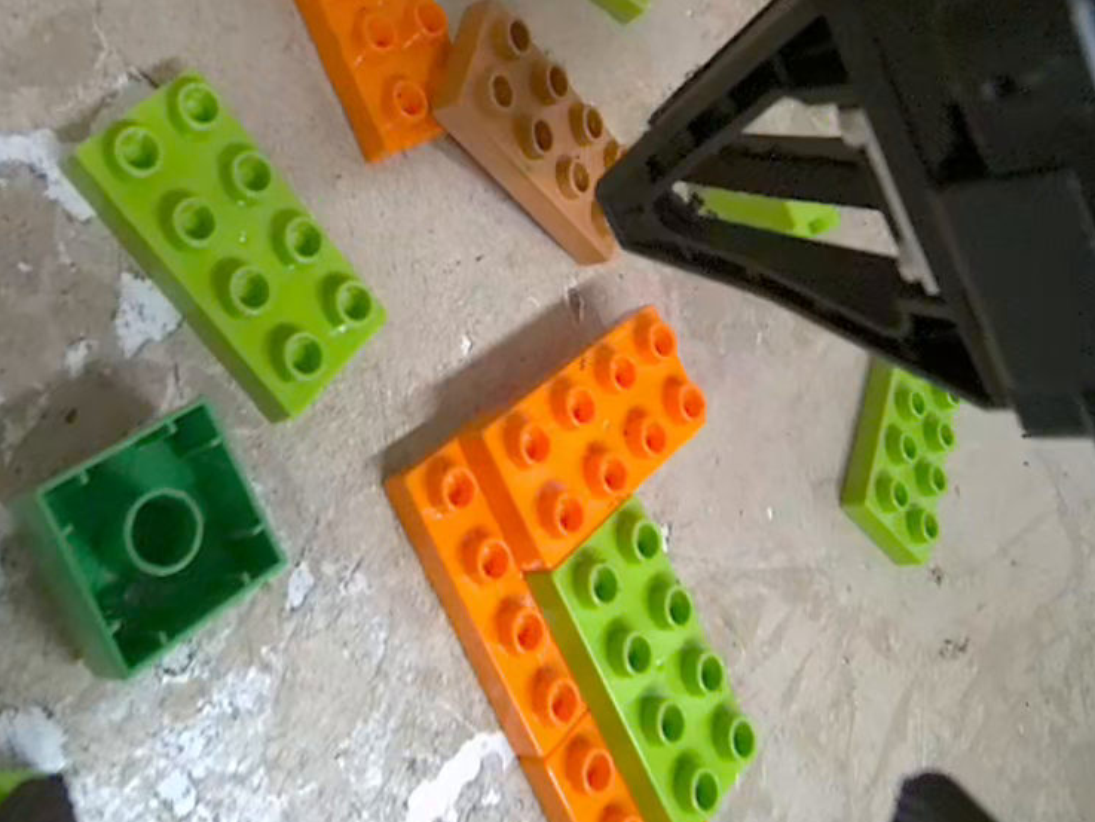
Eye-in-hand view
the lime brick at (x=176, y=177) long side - 6.1 cm
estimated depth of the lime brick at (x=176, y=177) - 19.5 cm
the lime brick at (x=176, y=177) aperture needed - 3.2 cm
